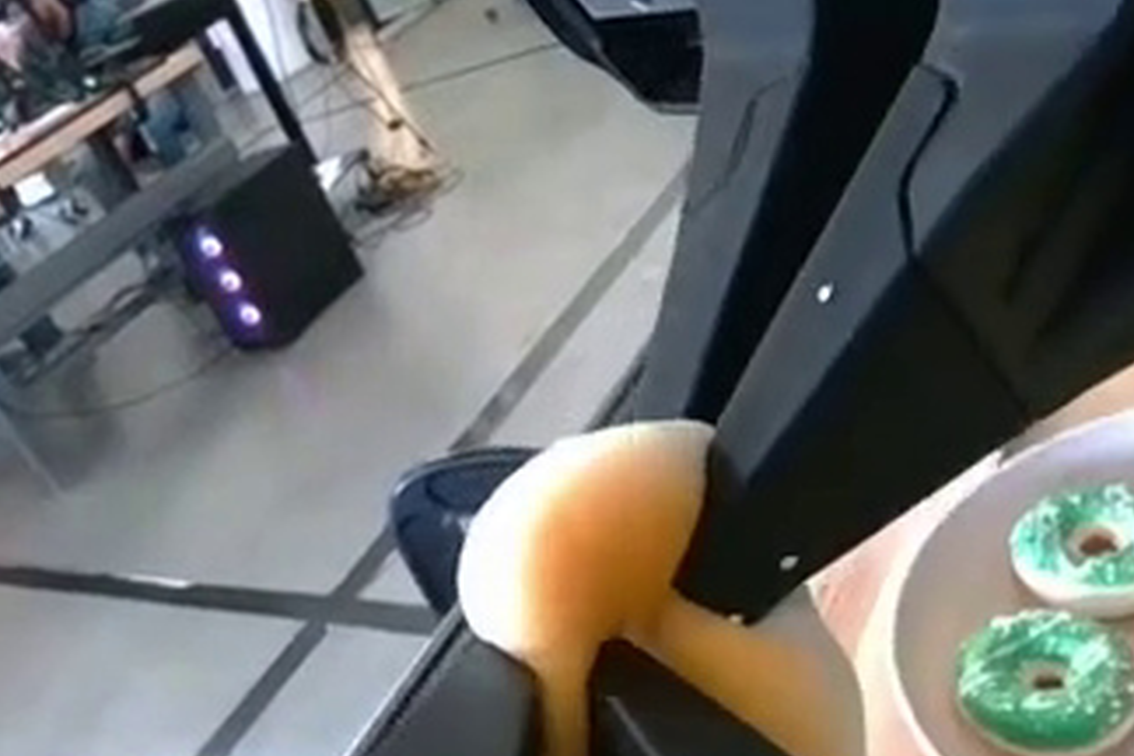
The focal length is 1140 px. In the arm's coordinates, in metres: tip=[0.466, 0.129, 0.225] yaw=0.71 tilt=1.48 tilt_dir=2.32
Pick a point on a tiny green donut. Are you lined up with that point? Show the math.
Tiny green donut: pixel (1051, 684)
Spot straight below the gripper: (577, 696)
Offset right in the image ≈ 0.094 m
Offset up in the image ≈ 0.177 m
Image right, in the arm's axes = (cos(yaw), sin(yaw)) = (cos(0.71), sin(0.71)) = (0.758, 0.652)
Image up, in the arm's axes = (-sin(yaw), cos(yaw)) = (-0.652, 0.758)
Move = offset right × image right + offset up × image up = 0.094 × (0.758, 0.652) + 0.177 × (-0.652, 0.758) = (-0.044, 0.195) m
New position = tip + move = (0.466, 0.129) + (-0.044, 0.195) = (0.422, 0.324) m
Length of the move = √((-0.044)² + 0.195²) = 0.200 m
Lined up (within 0.02 m)? 0.200 ≥ 0.02, so no
